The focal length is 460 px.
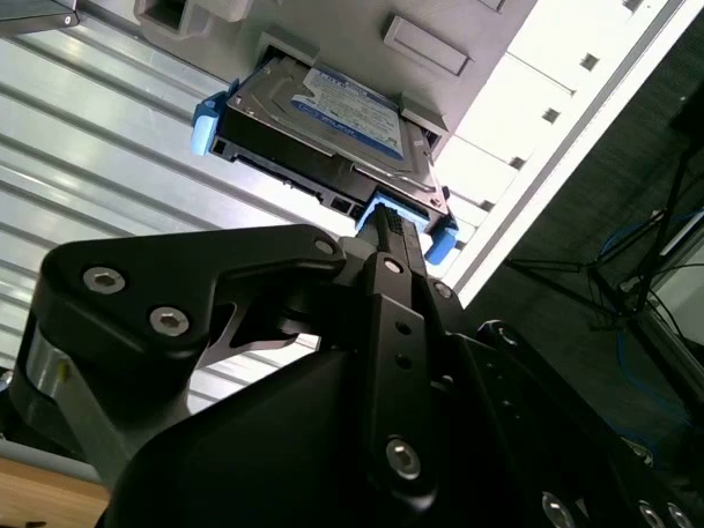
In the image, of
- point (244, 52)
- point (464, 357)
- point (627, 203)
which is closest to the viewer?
point (464, 357)

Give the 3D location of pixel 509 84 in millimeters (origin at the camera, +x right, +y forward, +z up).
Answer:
(107, 310, 122)

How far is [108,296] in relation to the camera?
73 millimetres

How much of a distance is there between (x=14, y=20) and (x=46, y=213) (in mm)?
176

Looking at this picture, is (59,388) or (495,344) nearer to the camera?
(59,388)

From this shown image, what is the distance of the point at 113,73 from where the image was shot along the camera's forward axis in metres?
0.315

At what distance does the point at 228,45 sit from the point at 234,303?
10.13 inches

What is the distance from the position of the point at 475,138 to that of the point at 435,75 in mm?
57

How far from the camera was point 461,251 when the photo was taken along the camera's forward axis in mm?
383

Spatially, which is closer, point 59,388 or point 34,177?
point 59,388

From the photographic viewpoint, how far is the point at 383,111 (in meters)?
0.272

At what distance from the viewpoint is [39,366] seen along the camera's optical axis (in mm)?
78

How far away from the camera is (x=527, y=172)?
344 millimetres

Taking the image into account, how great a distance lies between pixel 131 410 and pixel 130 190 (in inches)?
13.09

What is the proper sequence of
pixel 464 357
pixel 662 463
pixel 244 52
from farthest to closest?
pixel 662 463 → pixel 244 52 → pixel 464 357

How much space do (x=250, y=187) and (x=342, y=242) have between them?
240 mm

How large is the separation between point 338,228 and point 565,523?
320mm

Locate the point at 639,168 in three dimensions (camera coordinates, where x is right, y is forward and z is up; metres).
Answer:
(0.732, 1.146, 0.244)

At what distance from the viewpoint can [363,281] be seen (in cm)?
11.6

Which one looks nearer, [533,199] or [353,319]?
[353,319]

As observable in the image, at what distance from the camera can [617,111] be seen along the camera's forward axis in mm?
316

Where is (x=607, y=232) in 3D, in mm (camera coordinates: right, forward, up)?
(701, 1241, 86)

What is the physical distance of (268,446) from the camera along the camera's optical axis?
0.065 metres
